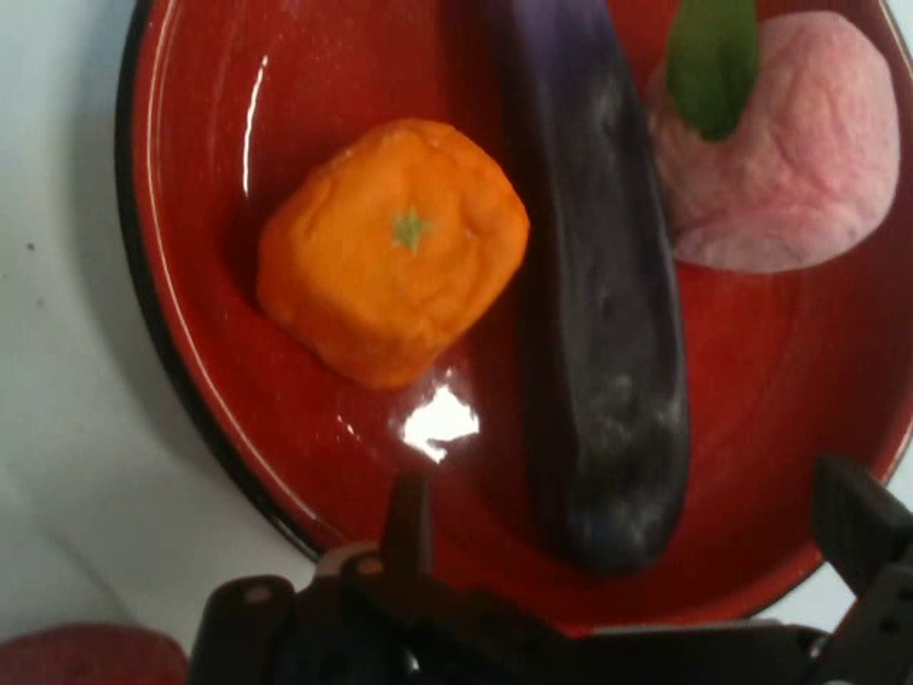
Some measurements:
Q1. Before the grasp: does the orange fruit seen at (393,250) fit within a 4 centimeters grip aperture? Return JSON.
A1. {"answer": false}

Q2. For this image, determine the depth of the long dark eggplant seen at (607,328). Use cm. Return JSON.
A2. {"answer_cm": 21.9}

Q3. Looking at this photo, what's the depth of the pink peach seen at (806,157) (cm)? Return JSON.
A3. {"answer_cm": 21.6}

